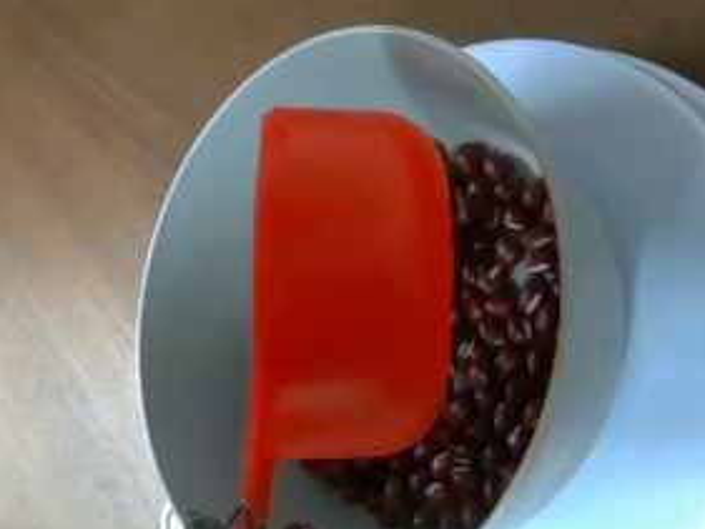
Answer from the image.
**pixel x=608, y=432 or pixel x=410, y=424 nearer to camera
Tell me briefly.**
Of the two, pixel x=608, y=432 and pixel x=410, y=424, the one nearest the camera is pixel x=410, y=424.

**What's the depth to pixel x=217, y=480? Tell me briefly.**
The estimated depth of pixel x=217, y=480 from the camera is 7.7 inches.

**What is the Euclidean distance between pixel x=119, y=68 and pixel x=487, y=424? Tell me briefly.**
Pixel x=487, y=424 lies at a distance from pixel x=119, y=68 of about 12.1 inches.

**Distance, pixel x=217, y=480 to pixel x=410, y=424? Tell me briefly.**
From pixel x=217, y=480 to pixel x=410, y=424 it is 3.7 inches.

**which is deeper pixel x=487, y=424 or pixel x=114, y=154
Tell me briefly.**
Of pixel x=487, y=424 and pixel x=114, y=154, the more distant from the viewpoint is pixel x=114, y=154.

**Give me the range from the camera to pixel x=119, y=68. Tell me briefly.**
Looking through the camera, pixel x=119, y=68 is about 16.2 inches away.

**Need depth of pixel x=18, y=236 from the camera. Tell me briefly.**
Along the camera's viewing axis, pixel x=18, y=236 is 18.2 inches out.

